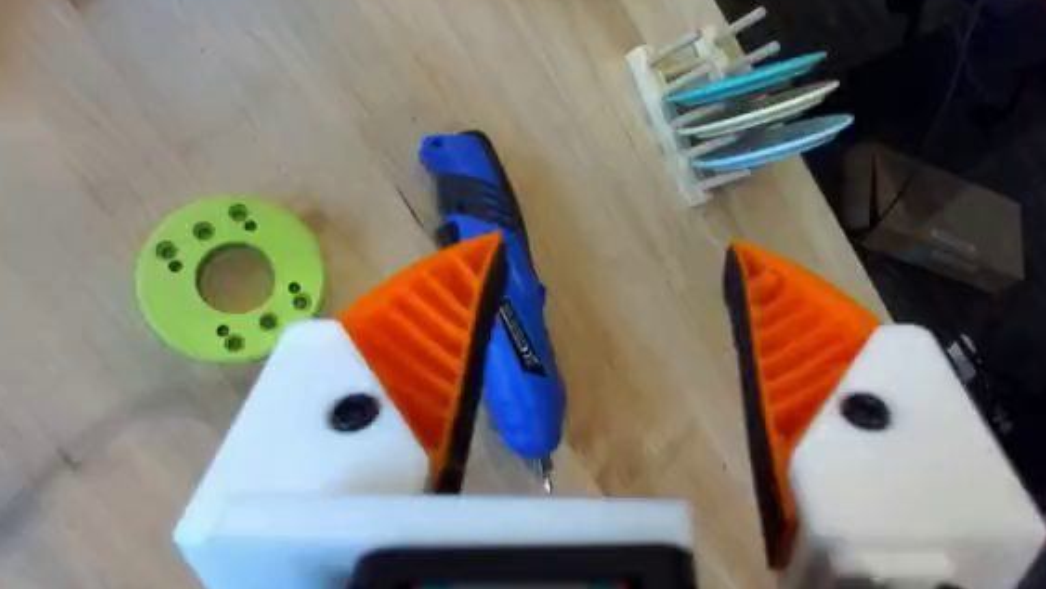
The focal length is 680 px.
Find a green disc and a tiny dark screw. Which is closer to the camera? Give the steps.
Green disc: pixel (225, 222), depth ≈ 35.7 cm
Tiny dark screw: pixel (357, 407), depth ≈ 15.4 cm
Comparison: 15.4 < 35.7
Answer: tiny dark screw
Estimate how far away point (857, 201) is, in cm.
174.5
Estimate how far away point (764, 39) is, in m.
1.76
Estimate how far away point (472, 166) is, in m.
0.41
